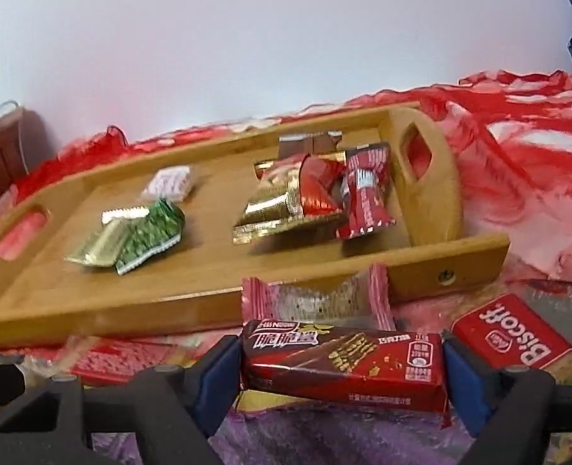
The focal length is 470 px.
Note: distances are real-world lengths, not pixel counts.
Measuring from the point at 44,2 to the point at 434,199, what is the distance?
767 millimetres

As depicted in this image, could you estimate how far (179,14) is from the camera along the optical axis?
66.9 centimetres

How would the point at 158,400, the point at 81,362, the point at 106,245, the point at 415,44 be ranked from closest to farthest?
the point at 158,400
the point at 81,362
the point at 106,245
the point at 415,44

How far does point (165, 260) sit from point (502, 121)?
1.052 feet

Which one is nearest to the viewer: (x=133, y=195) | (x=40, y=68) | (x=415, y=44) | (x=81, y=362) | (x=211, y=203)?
(x=81, y=362)

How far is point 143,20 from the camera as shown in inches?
26.73

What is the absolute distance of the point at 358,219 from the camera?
0.246m

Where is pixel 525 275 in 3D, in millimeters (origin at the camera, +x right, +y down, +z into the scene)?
(112, 20, 202)

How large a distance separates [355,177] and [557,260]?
12.7 cm

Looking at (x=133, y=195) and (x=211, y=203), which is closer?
(x=211, y=203)

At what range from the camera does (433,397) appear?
12.0 cm

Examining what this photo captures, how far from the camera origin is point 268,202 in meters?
0.262

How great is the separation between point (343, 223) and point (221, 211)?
114 mm

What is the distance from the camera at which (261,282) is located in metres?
0.205

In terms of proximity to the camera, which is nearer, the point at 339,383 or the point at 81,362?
the point at 339,383

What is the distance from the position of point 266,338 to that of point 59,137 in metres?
0.806

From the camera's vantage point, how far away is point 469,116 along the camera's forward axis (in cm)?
37.4

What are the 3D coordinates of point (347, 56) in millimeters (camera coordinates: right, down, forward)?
(87, -264, 668)

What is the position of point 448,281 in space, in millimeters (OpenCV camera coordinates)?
(74, 23, 208)

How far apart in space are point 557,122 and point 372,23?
13.89 inches

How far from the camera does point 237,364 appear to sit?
0.417ft

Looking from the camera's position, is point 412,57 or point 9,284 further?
point 412,57

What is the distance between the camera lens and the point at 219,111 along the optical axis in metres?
0.737
